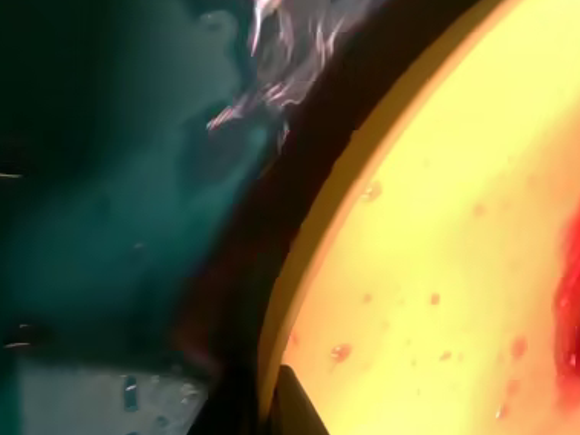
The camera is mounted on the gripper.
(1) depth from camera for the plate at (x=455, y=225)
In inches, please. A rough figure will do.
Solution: 4 inches from the camera.
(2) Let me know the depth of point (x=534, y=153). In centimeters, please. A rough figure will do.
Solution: It's about 10 centimeters away.
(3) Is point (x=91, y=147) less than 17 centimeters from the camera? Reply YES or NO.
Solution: YES
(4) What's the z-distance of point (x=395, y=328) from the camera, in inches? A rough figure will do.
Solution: 4 inches or so.
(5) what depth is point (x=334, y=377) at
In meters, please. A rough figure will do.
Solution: Roughly 0.10 meters.
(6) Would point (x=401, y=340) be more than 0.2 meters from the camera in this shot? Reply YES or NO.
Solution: NO
